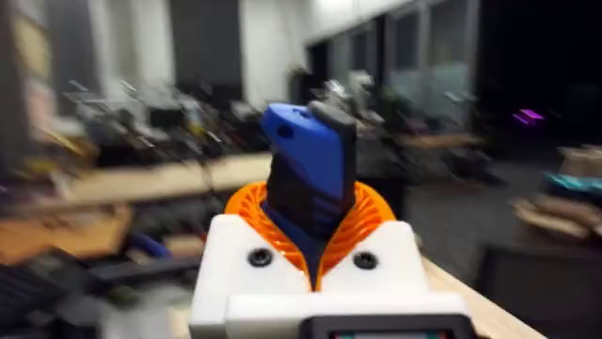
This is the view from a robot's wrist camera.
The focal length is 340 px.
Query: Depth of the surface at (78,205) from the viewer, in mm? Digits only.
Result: 2204
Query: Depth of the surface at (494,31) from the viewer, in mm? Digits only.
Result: 4463
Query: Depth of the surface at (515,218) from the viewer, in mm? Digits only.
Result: 3375
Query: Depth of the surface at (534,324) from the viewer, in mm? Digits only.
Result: 1004
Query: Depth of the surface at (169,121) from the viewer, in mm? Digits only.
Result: 5670
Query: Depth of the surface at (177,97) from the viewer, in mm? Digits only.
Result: 5634
